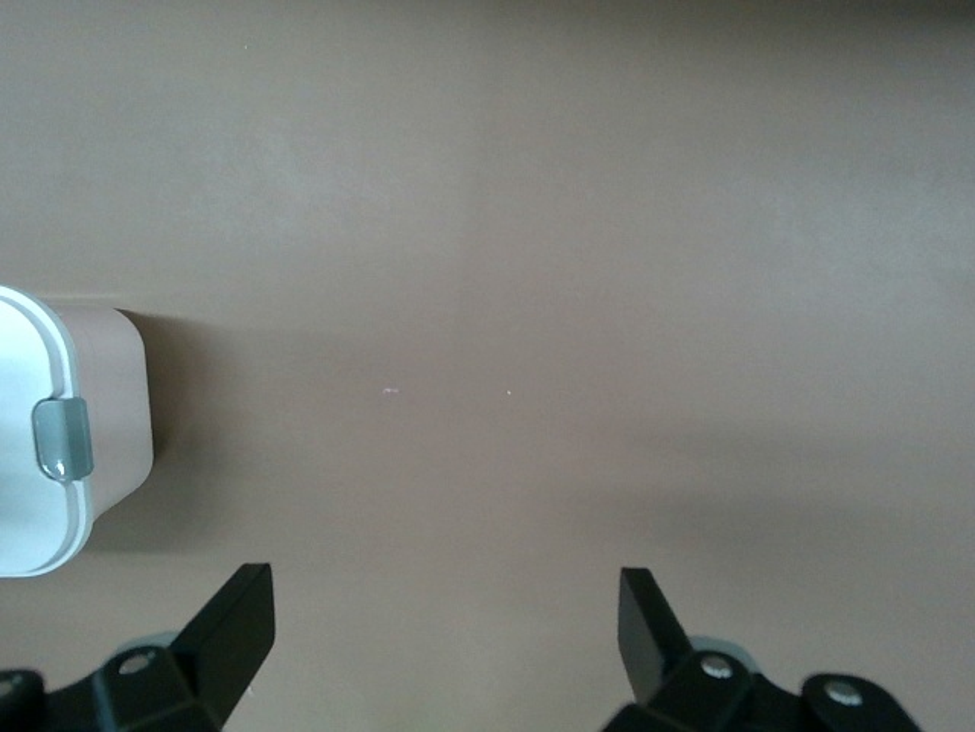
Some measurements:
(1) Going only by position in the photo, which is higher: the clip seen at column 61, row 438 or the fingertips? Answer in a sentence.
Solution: In the photo, the clip seen at column 61, row 438 appears higher than the fingertips.
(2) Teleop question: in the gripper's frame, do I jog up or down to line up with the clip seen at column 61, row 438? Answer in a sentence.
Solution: For pointing at the clip seen at column 61, row 438, the required vertical shift in the tool frame is down.
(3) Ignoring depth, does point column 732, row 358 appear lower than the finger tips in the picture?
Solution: No.
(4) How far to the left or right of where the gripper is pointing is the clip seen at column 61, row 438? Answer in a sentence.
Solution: Taken left-right from the claw, the clip seen at column 61, row 438 is located 0.312 m to the left.
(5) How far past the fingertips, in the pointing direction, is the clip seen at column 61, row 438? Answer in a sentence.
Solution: The gripper's remaining advance to be level with the clip seen at column 61, row 438 is 0.280 m.
